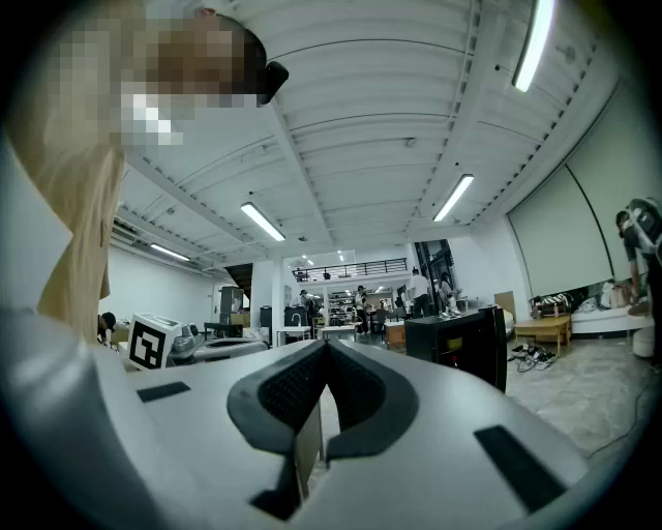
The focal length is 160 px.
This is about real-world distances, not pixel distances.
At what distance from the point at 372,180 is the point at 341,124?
111.9 centimetres

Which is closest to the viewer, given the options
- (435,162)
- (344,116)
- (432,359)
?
(432,359)

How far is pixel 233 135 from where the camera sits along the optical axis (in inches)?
55.44

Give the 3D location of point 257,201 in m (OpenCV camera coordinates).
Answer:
(-1.349, -1.140, 2.683)

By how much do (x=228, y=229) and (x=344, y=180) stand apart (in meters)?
2.818

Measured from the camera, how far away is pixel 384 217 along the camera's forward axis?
11.651 feet

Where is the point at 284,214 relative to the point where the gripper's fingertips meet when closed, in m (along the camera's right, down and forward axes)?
(-0.926, -1.056, 3.075)

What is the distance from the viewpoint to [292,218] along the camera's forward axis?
3.376m

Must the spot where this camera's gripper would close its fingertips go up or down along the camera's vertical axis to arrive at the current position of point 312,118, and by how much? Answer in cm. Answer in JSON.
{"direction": "up", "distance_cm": 167.7}

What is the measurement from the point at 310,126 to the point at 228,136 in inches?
40.43

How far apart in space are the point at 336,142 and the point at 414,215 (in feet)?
8.696

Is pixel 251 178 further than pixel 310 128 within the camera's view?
Yes

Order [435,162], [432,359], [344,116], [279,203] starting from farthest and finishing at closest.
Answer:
[279,203] > [435,162] > [344,116] > [432,359]

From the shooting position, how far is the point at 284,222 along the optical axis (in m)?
3.454

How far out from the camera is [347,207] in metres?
3.124

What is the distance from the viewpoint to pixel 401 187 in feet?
8.409

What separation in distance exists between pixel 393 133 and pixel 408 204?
69.16 inches

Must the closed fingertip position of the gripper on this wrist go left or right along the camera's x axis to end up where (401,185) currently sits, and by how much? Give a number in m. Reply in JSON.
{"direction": "right", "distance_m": 1.325}

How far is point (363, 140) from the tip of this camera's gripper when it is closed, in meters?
2.322

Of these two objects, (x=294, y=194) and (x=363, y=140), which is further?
(x=294, y=194)

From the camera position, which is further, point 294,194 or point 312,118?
point 294,194

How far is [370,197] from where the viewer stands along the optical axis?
2827mm

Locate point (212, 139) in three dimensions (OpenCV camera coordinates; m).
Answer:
(-1.454, -1.536, 1.378)

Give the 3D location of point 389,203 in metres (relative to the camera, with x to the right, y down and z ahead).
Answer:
(1.259, -1.218, 3.018)

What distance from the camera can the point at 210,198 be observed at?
2.372 metres

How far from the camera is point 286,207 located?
2.950m

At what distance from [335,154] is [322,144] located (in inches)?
9.88
